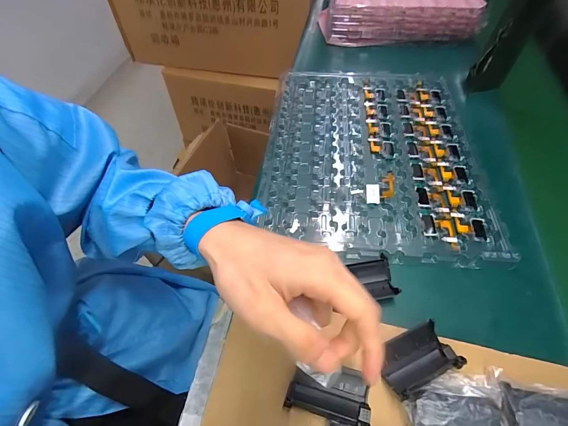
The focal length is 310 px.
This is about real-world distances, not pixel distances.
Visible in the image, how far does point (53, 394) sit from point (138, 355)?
85mm

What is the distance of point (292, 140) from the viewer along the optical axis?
475 millimetres

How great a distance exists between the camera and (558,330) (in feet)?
1.00

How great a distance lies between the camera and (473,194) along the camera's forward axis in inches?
16.14

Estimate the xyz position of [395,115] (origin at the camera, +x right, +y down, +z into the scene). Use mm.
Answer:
(181, -158, 503)

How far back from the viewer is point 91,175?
0.995 feet

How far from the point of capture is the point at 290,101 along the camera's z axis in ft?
1.74

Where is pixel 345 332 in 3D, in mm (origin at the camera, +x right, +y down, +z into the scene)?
(43, 85, 220)

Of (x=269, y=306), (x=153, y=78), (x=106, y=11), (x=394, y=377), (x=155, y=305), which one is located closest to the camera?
(x=269, y=306)

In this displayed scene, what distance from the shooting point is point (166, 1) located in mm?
777

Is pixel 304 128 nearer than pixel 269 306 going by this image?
No

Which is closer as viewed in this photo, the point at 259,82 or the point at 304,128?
the point at 304,128

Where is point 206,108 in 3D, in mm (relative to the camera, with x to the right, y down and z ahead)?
(-239, -325, 962)

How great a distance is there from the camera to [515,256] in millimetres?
343

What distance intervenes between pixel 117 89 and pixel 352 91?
2.708ft

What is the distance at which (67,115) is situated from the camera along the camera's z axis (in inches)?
12.44

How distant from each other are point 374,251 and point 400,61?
0.48 meters

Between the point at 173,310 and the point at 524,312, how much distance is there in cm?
43.4

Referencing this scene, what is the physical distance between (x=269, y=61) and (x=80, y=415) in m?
0.84

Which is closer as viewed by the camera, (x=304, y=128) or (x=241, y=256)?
(x=241, y=256)

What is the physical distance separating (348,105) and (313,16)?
13.11 inches

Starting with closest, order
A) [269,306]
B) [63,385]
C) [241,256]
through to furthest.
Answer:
[269,306], [241,256], [63,385]

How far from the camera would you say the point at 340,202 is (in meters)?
0.41
